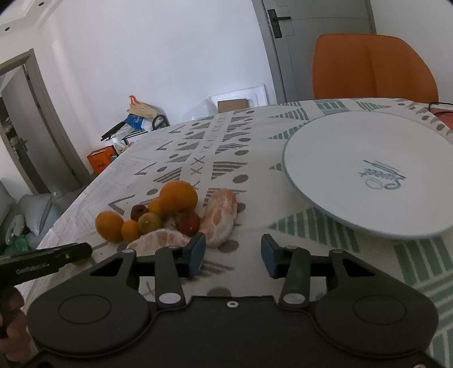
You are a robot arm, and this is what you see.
(1) Does the orange fruit at x=178, y=197 sit sideways between the small fruit at x=109, y=222 and the image's left edge?
Solution: no
(2) If the centre marker had to be moved to sit on the white plate at x=378, y=171, should the marker go left or right?
Solution: right
(3) If I drag the orange fruit at x=178, y=197 straight away from the small fruit at x=109, y=222, which way does it move in the image, left or right?
Solution: right
